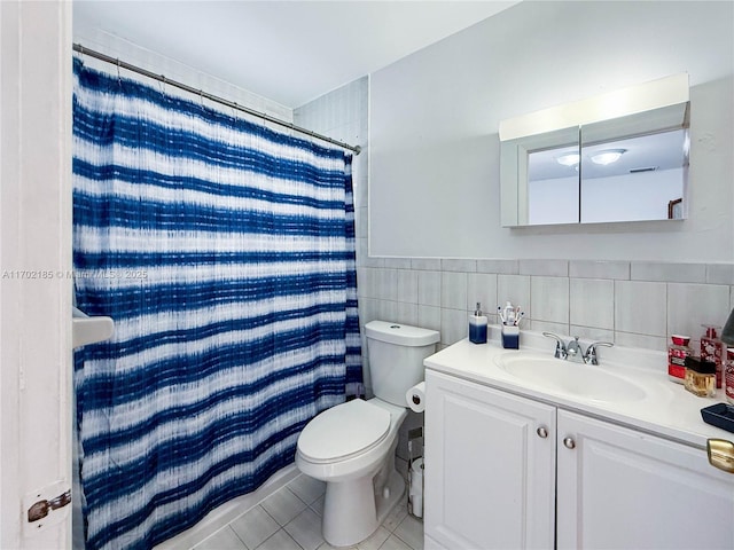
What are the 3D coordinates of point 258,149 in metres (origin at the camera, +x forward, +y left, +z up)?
(1.54, 0.51, 0.59)

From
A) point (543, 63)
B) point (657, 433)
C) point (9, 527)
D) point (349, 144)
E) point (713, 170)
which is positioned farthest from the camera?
point (349, 144)

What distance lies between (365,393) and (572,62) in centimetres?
196

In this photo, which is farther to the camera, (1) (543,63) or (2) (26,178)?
(1) (543,63)

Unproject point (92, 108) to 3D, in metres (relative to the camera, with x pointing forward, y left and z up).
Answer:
(1.09, 0.91, 0.55)

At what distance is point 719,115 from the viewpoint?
1.07m

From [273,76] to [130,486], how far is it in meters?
2.16

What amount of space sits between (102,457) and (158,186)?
0.98 m

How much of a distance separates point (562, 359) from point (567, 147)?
0.86 m

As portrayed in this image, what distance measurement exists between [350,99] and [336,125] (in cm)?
19

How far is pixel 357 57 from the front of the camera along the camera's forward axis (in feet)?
6.06

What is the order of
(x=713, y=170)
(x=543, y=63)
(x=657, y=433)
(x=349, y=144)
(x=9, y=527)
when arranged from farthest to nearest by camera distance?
(x=349, y=144) → (x=543, y=63) → (x=713, y=170) → (x=657, y=433) → (x=9, y=527)

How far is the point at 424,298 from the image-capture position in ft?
5.91

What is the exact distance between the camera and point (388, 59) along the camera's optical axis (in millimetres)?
1860

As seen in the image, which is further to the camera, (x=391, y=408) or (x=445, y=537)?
(x=391, y=408)

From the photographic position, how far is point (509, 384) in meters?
1.09

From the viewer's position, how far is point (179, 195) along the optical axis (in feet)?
4.25

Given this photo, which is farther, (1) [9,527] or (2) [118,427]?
(2) [118,427]

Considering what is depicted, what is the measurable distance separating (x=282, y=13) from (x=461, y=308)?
1.61 meters

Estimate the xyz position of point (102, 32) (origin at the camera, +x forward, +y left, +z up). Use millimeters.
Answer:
(1593, 1281, 1175)

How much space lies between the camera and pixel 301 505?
166cm

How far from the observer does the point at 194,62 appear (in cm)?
185

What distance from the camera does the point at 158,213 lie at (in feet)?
4.07
